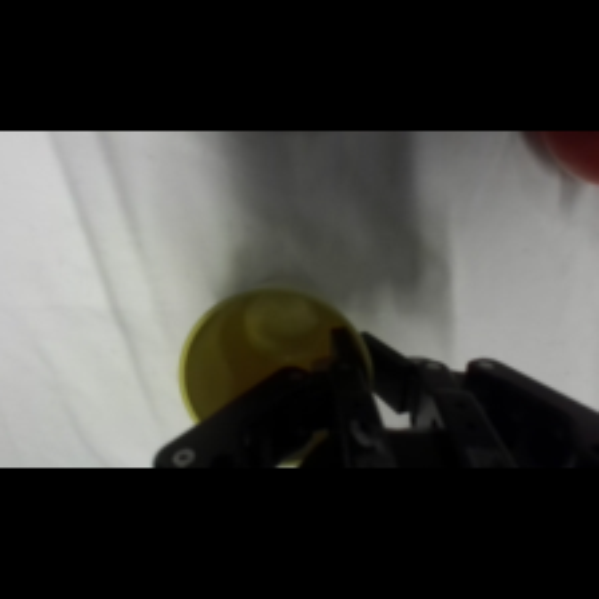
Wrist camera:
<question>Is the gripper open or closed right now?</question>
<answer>It looks closed or nearly closed, with one jaw inside the rim and the other just outside it.</answer>
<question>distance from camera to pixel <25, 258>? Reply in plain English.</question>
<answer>Along the camera's viewing axis, pixel <25, 258> is 0.196 m out.</answer>
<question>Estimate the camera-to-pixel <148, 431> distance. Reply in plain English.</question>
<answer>The distance between the lens and pixel <148, 431> is 0.232 m.</answer>
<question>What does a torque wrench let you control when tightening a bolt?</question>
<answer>The amount of torque applied.</answer>
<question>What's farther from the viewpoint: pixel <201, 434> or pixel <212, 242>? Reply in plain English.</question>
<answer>Between pixel <201, 434> and pixel <212, 242>, the one lying at greater depth is pixel <212, 242>.</answer>
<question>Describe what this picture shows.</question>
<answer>A black gripper is at the rim of a round yellow cup-like container on a white cloth, with part of a red object at the top right.</answer>
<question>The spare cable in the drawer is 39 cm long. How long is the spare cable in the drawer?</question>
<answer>The spare cable is 39 cm long.</answer>
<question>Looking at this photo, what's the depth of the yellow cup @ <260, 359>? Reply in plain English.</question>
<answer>The yellow cup @ <260, 359> sits 0.192 m from the camera.</answer>
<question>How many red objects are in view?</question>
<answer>There is one red object, partly cut off at the top right.</answer>
